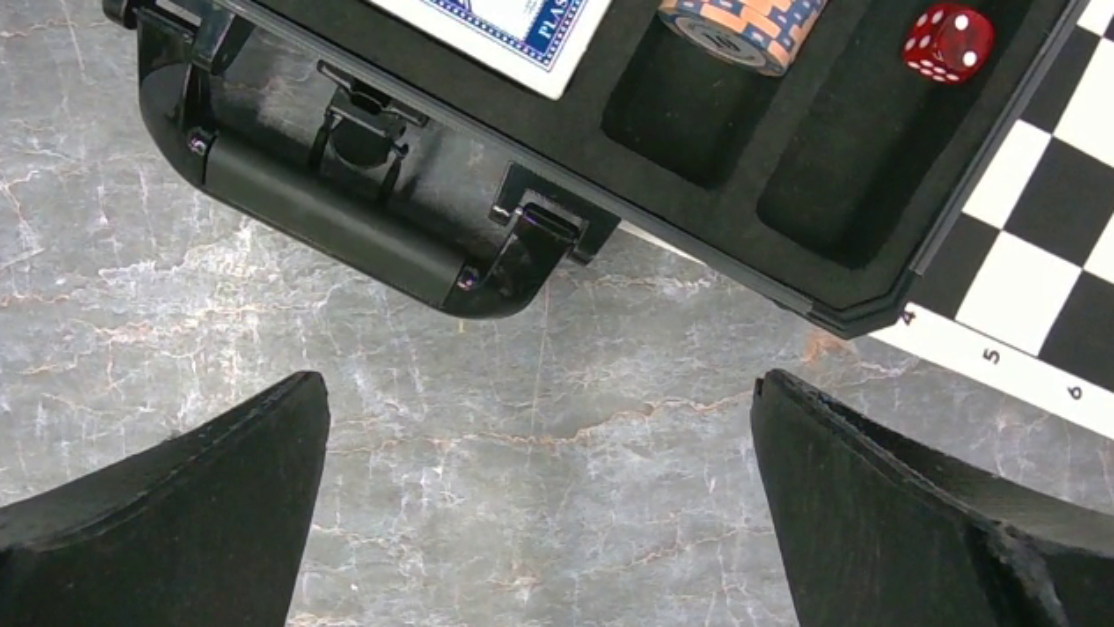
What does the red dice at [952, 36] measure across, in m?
0.023 metres or so.
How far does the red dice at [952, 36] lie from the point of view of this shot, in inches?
Maybe 8.7 inches.
